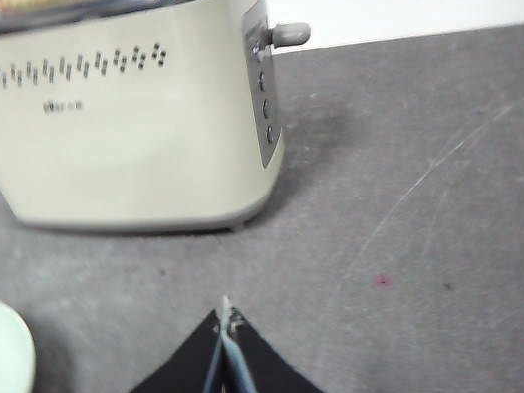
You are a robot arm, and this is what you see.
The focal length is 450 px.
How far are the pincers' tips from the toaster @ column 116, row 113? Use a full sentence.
The straight-line distance between the gripper tips and the toaster @ column 116, row 113 is 0.217 metres.
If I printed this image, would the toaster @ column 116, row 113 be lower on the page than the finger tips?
No.
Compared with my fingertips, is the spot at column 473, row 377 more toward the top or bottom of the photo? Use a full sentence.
The spot at column 473, row 377 is closer to the bottom edge than the fingertips.
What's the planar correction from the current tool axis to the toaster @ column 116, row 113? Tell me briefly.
Move the gripper 0.074 metres left and 0.038 metres up.
